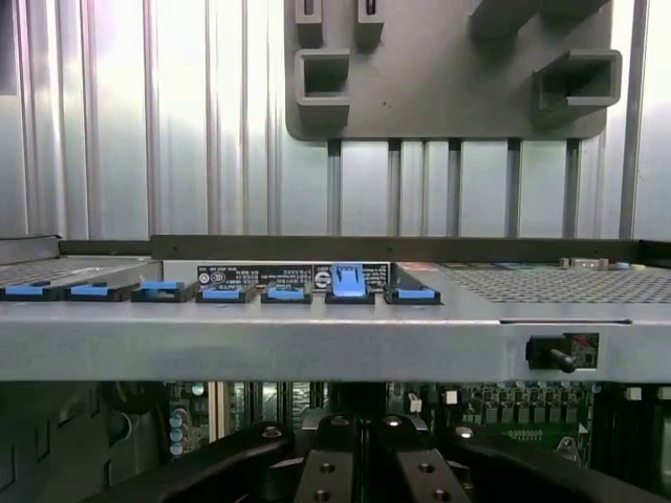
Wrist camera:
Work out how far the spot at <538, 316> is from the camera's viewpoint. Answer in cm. 11.2 cm
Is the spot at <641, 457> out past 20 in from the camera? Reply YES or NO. NO
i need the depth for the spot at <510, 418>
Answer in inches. 10.3 in
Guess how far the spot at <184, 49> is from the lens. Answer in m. 0.261 m
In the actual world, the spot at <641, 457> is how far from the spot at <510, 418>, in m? 0.093 m
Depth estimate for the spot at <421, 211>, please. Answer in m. 0.275 m
